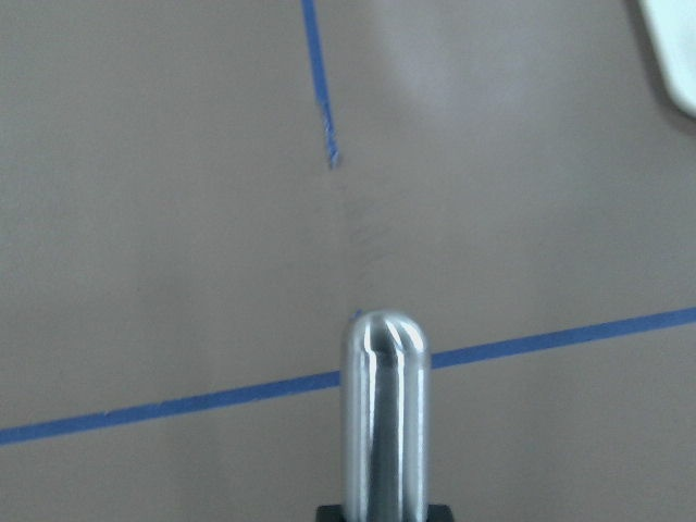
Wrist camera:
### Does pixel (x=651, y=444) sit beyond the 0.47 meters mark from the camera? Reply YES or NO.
NO

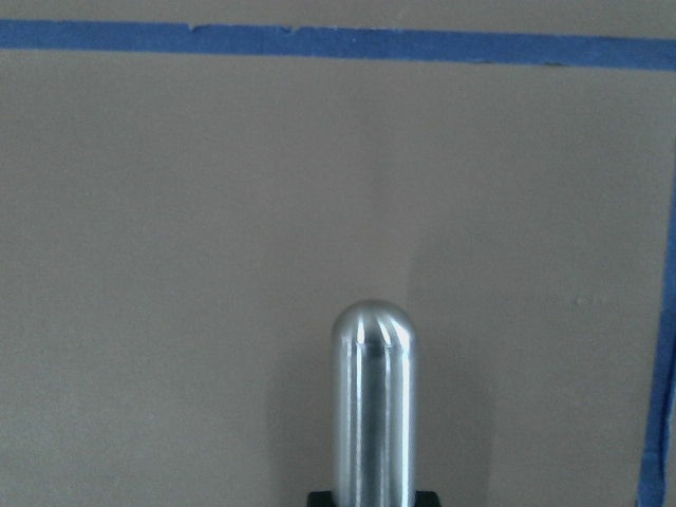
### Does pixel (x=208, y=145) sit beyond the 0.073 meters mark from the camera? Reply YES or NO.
YES

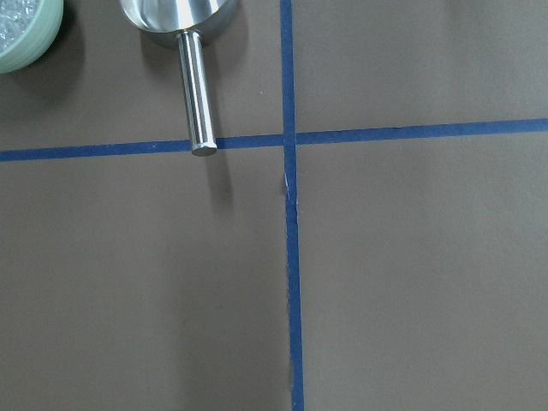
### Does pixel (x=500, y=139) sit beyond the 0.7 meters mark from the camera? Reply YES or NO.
NO

